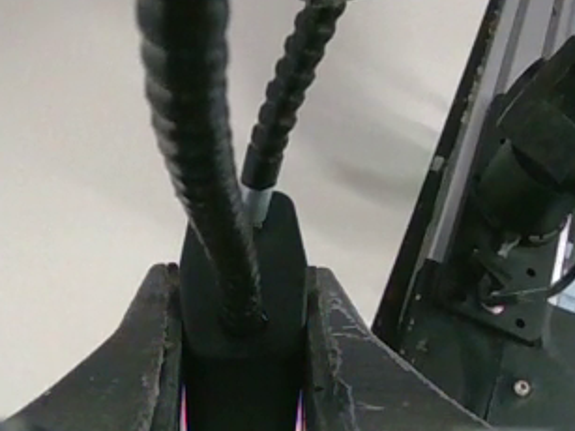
the surface at <38, 358> z distance from camera: 45 cm.
the surface at <544, 310> depth from viewpoint: 53 cm.
camera depth of the surface at <6, 358>: 44 cm.
estimated 3D distance, the surface at <38, 358> to the surface at <128, 167>: 14 cm.
